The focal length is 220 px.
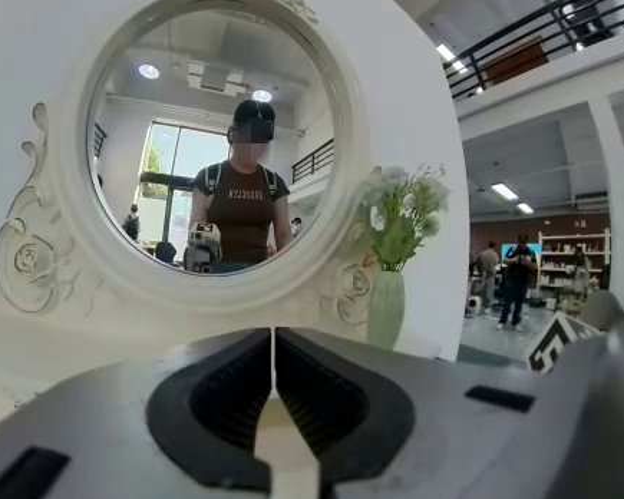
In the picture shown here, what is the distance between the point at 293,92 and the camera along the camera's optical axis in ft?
1.196

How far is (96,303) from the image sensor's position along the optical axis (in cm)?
20.1

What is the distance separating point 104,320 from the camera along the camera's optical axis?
208mm

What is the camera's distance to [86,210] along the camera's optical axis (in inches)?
7.21

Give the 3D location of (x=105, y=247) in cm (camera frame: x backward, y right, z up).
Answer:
(-20.1, -26.1, -0.7)

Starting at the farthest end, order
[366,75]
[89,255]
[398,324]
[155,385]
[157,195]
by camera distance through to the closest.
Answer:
[366,75]
[398,324]
[157,195]
[89,255]
[155,385]

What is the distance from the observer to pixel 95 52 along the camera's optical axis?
138mm

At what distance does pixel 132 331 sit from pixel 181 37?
518 mm

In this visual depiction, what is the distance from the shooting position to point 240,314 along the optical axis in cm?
30.6

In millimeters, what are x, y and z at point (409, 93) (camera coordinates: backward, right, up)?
(-542, 316, 452)

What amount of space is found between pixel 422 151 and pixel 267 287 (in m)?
0.557

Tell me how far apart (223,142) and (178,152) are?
0.249 ft

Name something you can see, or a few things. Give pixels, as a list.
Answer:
- mirror [215,138]

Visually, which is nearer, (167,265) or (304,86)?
(167,265)

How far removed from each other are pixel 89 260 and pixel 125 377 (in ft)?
0.864

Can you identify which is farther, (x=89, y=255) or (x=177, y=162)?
(x=177, y=162)

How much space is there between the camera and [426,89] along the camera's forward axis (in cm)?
61.9

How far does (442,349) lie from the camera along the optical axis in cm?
68.3
